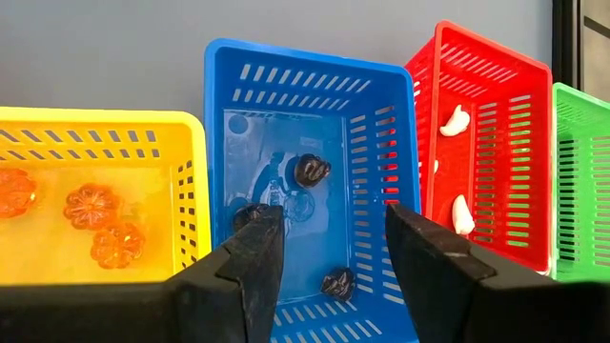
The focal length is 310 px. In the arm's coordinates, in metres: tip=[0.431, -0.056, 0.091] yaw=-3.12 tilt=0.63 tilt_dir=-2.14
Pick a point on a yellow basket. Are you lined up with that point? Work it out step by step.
Yellow basket: at (57, 129)
Where the gripper would land, going straight down: (266, 222)
Gap right in the picture ≈ -0.095 m
Gap up in the picture ≈ 0.036 m
Picture right, in the arm's axes = (cos(yaw), sin(yaw)) = (cos(-3.12), sin(-3.12)) = (-1.000, -0.022)
Picture up, in the arm's axes = (-sin(yaw), cos(yaw)) = (0.022, -1.000)
Move = gap right · picture right + gap up · picture up = -0.095 · (-1.000, -0.022) + 0.036 · (0.022, -1.000) = (0.096, -0.034) m
New position = tip + move = (0.431, -0.056) + (0.096, -0.034) = (0.527, -0.090) m
Length of the move = √(0.096² + (-0.034)²) = 0.102 m
Lined up (within 0.02 m)? 0.102 ≥ 0.02, so no
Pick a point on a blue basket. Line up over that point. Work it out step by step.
Blue basket: at (305, 172)
Where the gripper would land, going straight down: (266, 222)
Gap right in the picture ≈ 0.022 m
Gap up in the picture ≈ 0.032 m
Picture right, in the arm's axes = (cos(yaw), sin(yaw)) = (cos(-3.12), sin(-3.12)) = (-1.000, -0.022)
Picture up, in the arm's axes = (-sin(yaw), cos(yaw)) = (0.022, -1.000)
Move = gap right · picture right + gap up · picture up = 0.022 · (-1.000, -0.022) + 0.032 · (0.022, -1.000) = (-0.021, -0.032) m
New position = tip + move = (0.431, -0.056) + (-0.021, -0.032) = (0.410, -0.088) m
Length of the move = √((-0.021)² + (-0.032)²) = 0.038 m
Lined up before the move (within 0.02 m)? 0.038 ≥ 0.02, so no
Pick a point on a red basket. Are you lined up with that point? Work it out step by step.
Red basket: at (495, 86)
Where the gripper would land, going straight down: (266, 222)
Gap right in the picture ≈ 0.178 m
Gap up in the picture ≈ 0.107 m
Picture right, in the arm's axes = (cos(yaw), sin(yaw)) = (cos(-3.12), sin(-3.12)) = (-1.000, -0.022)
Picture up, in the arm's axes = (-sin(yaw), cos(yaw)) = (0.022, -1.000)
Move = gap right · picture right + gap up · picture up = 0.178 · (-1.000, -0.022) + 0.107 · (0.022, -1.000) = (-0.176, -0.111) m
New position = tip + move = (0.431, -0.056) + (-0.176, -0.111) = (0.255, -0.167) m
Length of the move = √((-0.176)² + (-0.111)²) = 0.208 m
Lined up (within 0.02 m)? 0.208 ≥ 0.02, so no
